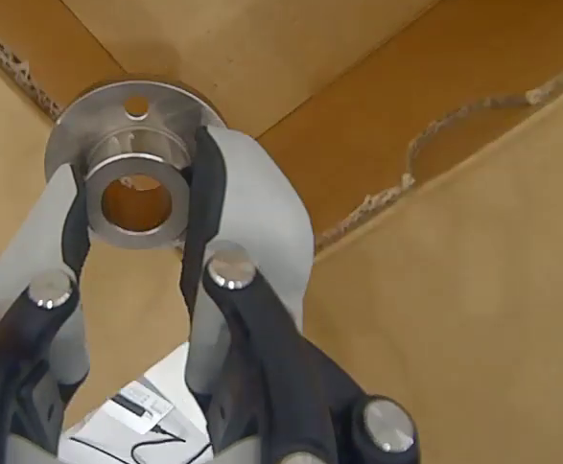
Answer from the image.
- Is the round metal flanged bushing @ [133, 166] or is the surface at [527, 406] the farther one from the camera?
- The surface at [527, 406], by depth.
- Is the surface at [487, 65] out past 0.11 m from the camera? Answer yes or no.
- Yes
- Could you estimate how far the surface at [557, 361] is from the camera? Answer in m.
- Its depth is about 0.236 m.
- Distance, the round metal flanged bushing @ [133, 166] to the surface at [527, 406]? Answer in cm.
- ~21.9 cm
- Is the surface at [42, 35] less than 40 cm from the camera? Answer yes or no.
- Yes
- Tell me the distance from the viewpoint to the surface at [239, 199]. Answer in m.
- It's roughly 0.101 m from the lens.
